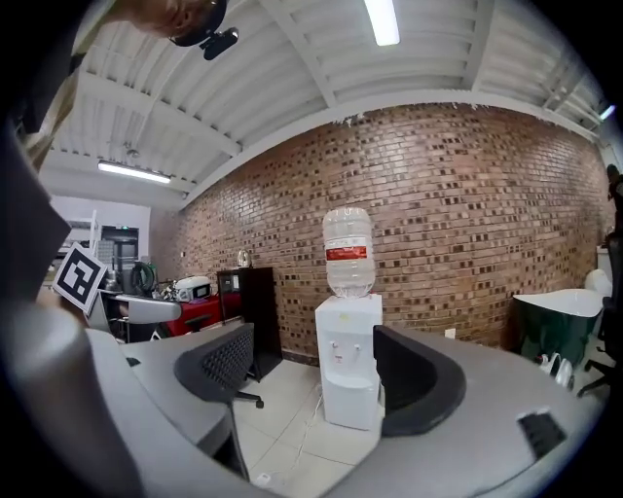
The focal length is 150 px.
Is the camera closer to the point at <405, 260> than to the point at <283, 325>? (yes/no)

yes

Seen from the camera, which is farther off, the point at <193, 218> or the point at <415, 304>?

Probably the point at <193, 218>.

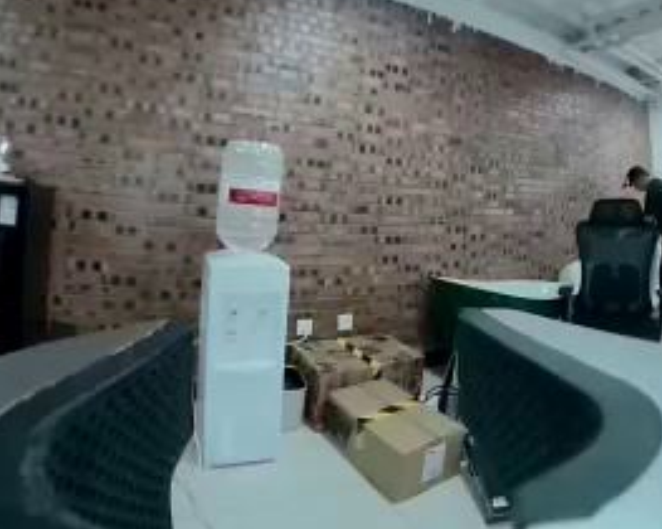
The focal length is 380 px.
Is the camera closer to the point at <346, 69> than to the point at <471, 81>? (yes/no)

yes

Seen from the camera, which is farther off, the point at <595, 215> or the point at <124, 119>?

Probably the point at <595, 215>.

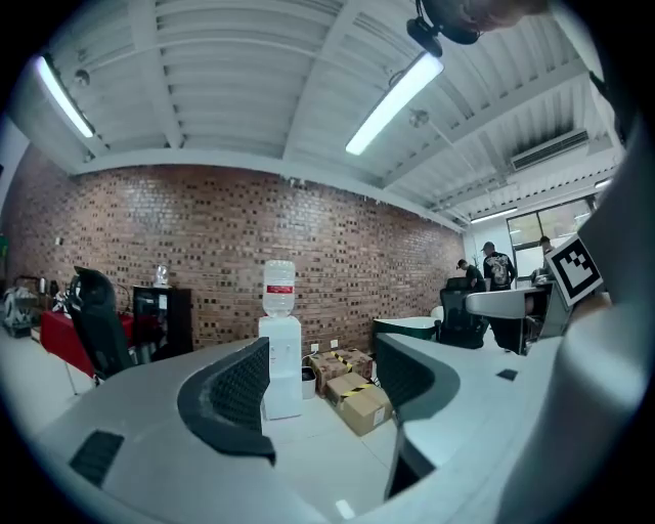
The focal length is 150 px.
Is the camera closer to the point at <462, 225> than to the point at <254, 250>? (yes/no)

no

